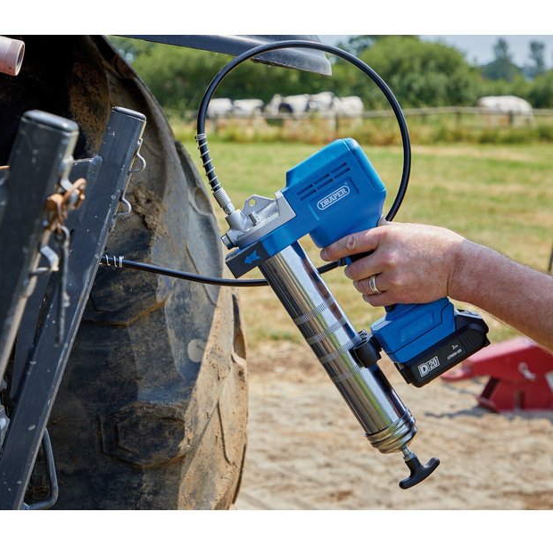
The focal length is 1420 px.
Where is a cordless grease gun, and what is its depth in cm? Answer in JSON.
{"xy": [310, 301], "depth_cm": 170.1}
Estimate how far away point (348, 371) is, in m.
1.713
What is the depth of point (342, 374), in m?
1.719
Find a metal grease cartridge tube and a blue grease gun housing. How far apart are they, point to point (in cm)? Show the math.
Metal grease cartridge tube: pixel (337, 350), depth ≈ 171.3 cm
Blue grease gun housing: pixel (353, 210), depth ≈ 169.9 cm
Gap across the image ≈ 17.0 cm
Depth gap = 171.3 - 169.9 = 1.4 cm
Distance = sqrt(gap across the image^2 + depth gap^2) = sqrt(17.0^2 + 1.4^2) = 17.1 cm
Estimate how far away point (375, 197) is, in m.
1.697
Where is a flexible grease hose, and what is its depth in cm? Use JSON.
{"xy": [298, 45], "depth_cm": 177.6}
